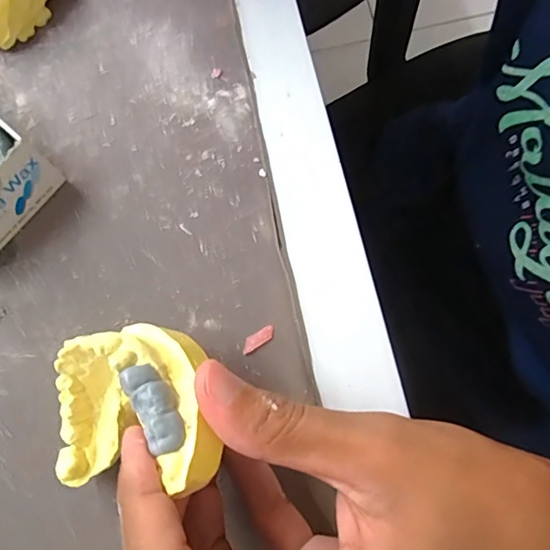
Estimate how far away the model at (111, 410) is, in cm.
15.5
